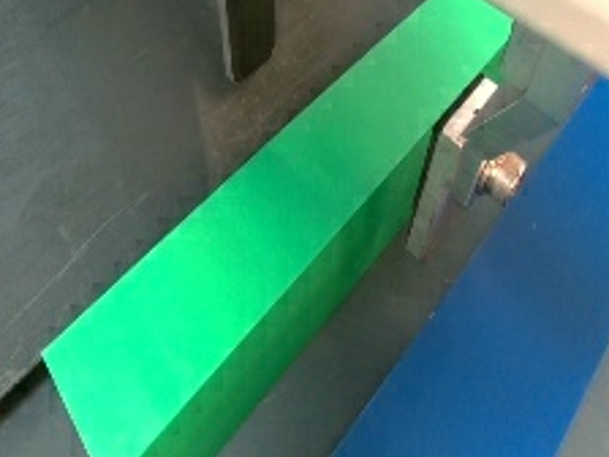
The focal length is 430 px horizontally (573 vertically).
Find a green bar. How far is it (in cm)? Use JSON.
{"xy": [169, 363], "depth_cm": 11.1}
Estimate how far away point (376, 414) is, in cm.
10.3
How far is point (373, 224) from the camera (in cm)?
15.0
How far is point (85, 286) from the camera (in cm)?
14.6
